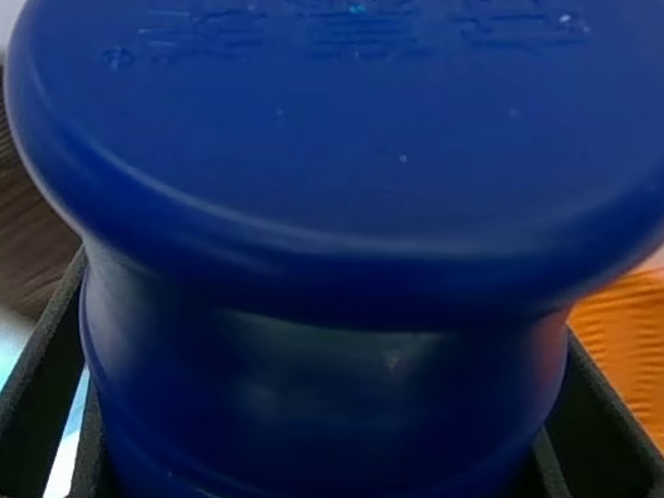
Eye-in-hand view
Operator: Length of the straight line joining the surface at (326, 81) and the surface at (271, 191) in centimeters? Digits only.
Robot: 1.3
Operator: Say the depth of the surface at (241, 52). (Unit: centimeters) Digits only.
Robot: 6.8
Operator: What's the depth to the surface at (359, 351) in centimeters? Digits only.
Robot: 6.5
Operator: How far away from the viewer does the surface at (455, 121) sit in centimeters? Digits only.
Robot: 6.5
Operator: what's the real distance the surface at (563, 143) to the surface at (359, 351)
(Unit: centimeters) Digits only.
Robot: 2.2
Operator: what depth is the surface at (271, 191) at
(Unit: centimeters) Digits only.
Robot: 5.8
